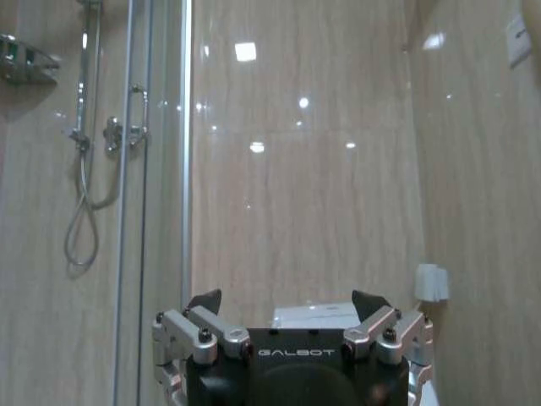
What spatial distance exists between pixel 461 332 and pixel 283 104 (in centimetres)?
104.1

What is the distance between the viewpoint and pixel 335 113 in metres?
1.355

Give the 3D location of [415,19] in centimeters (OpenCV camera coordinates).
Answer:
(68.9, -66.9, 132.2)

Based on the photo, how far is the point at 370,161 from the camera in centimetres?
132.4

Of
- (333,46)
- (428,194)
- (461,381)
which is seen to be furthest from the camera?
(333,46)

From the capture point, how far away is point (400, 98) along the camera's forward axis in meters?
1.371

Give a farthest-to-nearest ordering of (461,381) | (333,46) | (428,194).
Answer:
(333,46) > (428,194) > (461,381)

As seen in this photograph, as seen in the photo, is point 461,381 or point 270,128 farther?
point 270,128

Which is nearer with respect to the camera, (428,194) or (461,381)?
(461,381)

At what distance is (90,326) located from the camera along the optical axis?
46.53 inches

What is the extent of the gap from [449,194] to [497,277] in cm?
30.3

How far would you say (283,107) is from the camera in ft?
4.438

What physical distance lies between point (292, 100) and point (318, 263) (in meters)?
0.608

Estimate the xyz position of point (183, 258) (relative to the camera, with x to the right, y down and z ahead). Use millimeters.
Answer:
(-402, 182, 1224)

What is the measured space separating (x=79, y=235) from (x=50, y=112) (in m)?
0.482

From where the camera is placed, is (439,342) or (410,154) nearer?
(439,342)

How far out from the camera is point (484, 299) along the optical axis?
910mm

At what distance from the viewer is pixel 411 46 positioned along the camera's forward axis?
4.481ft

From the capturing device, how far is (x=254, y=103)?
135.3cm

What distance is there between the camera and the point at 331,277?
124.4 cm

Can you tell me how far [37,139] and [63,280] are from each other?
0.529 m

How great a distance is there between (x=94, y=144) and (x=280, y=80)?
36.48 inches

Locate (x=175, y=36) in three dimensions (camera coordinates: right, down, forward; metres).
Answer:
(-0.479, -0.615, 1.346)
